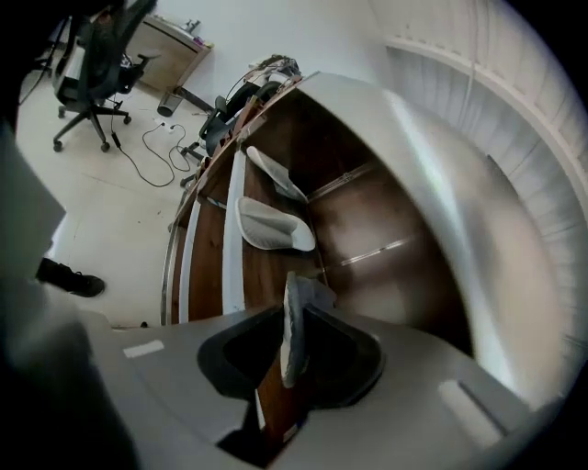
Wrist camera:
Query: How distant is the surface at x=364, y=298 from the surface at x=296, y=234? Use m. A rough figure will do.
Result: 0.34 m
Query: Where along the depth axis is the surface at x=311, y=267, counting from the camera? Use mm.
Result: 471 mm
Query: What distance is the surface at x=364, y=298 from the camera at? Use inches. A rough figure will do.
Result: 17 in
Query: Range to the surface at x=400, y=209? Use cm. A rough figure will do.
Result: 44 cm
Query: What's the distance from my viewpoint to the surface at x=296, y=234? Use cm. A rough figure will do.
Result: 37 cm
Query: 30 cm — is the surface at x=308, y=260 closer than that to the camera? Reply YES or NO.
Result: NO
